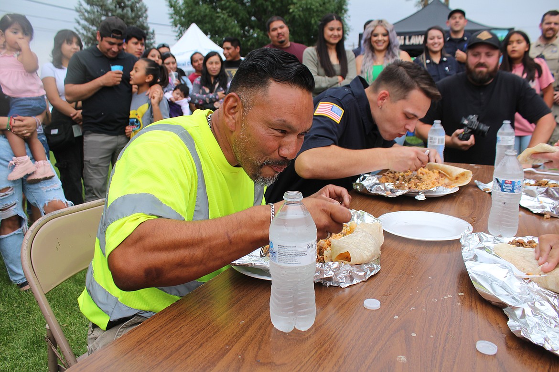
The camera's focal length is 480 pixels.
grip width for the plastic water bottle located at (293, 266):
7 cm.
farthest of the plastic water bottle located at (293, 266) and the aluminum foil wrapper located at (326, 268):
The aluminum foil wrapper.
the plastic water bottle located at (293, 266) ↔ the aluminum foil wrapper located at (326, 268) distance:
16 cm.
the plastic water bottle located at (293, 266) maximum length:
21 cm.
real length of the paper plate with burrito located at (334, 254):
28 cm.
